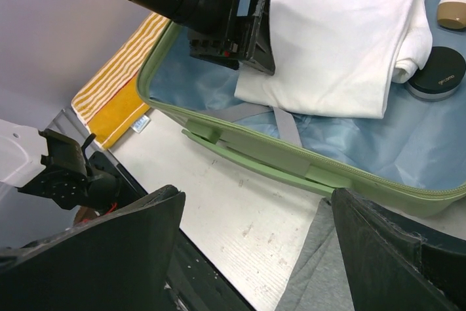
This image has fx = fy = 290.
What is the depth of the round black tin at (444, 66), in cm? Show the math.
Real size ≈ 6.1 cm
Edge pixels: (425, 93), (456, 51)
Size in the image = √((456 - 425)² + (93 - 51)²) = 52 px
Depth = focal length · real size / size in the image = 290 · 6.1 / 52 = 34.0 cm
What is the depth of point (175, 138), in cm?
49.1
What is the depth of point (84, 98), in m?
0.587
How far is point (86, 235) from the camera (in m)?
0.078
